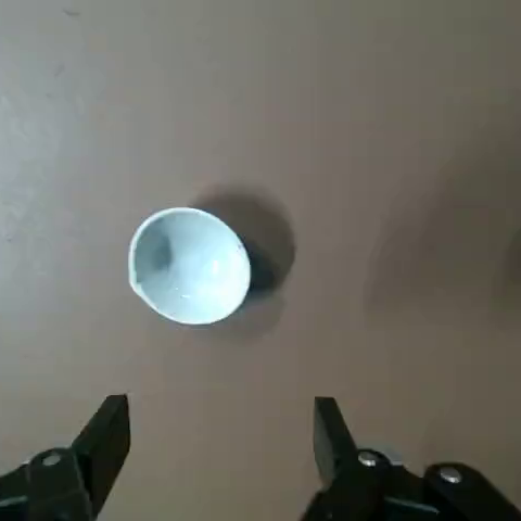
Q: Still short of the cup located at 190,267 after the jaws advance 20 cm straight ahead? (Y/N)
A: N
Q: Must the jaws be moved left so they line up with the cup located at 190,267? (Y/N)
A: Y
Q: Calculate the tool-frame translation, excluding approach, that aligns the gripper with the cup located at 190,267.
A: 2.4 cm to the left, 4.1 cm up
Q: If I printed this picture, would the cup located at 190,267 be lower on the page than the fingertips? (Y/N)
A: N
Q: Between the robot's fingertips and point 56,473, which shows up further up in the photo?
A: the robot's fingertips
